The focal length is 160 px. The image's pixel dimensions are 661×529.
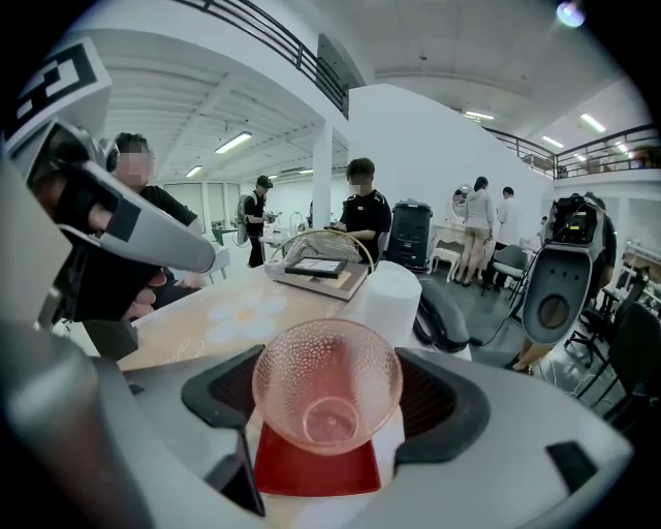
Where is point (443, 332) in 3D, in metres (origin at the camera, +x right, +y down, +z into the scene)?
(0.175, 0.099, 0.201)

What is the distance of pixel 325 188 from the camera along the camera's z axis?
2.289 metres

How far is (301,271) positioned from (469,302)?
202.8 centimetres

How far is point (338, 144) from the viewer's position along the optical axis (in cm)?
265.1

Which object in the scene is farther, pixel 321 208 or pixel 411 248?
pixel 321 208

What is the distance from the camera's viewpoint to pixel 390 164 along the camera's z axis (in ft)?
7.846

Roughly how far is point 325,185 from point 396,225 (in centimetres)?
123.6

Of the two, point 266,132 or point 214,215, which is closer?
point 266,132

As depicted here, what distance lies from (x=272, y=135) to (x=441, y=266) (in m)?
4.031

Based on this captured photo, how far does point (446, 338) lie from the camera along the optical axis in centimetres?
19.2

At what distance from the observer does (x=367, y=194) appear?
3.903 feet

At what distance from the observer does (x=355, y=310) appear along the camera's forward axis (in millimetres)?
314

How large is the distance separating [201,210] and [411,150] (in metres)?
5.744

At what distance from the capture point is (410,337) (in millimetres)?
236

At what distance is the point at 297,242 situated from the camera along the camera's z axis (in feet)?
3.788

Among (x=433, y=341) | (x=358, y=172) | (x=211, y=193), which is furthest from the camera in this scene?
(x=211, y=193)

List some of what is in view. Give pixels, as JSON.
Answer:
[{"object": "cup", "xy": [326, 384]}]

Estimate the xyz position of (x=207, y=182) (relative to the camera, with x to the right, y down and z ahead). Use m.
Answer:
(-3.855, -2.673, 3.747)
